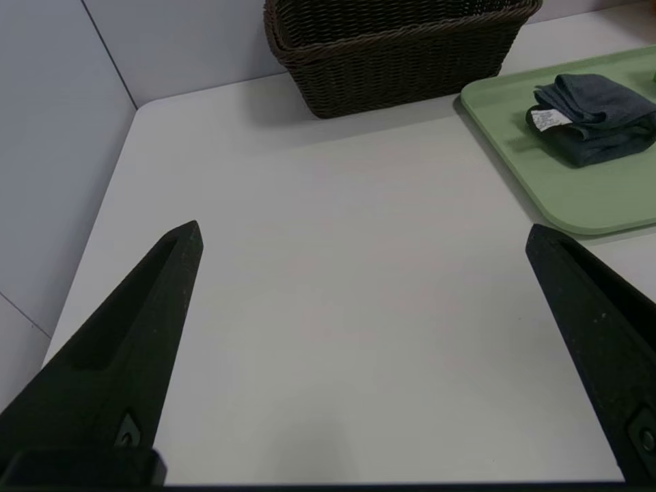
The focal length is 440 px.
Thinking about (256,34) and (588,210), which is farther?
(256,34)

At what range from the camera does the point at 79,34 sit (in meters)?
0.535

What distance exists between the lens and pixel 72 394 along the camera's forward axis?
0.069 meters

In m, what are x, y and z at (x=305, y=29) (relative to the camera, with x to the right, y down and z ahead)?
(-0.030, -0.295, 0.602)

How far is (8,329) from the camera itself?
0.338 meters

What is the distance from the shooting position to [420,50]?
47.1 cm

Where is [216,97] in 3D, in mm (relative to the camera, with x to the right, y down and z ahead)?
(-159, -213, 634)

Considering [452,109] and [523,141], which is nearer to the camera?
[523,141]

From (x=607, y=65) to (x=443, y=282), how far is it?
391 millimetres

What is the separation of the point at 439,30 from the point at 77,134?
0.407 meters

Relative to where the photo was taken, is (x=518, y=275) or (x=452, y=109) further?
(x=452, y=109)

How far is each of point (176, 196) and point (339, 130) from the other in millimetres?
199

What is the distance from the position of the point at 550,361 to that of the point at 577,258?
212 millimetres

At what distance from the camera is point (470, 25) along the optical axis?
1.459 feet

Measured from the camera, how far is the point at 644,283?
0.310 m

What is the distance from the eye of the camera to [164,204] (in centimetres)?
47.0

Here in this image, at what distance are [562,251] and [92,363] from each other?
4.07 inches

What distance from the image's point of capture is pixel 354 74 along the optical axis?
0.486 metres

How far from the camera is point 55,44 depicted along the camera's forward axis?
475 mm

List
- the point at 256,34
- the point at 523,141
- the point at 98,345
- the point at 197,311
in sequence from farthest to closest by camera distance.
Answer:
1. the point at 256,34
2. the point at 523,141
3. the point at 197,311
4. the point at 98,345

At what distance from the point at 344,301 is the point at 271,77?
0.435 m

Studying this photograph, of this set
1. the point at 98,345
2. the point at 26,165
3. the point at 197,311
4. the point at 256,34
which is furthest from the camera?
the point at 256,34

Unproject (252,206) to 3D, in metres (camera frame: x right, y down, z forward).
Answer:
(-0.076, -0.040, 0.444)
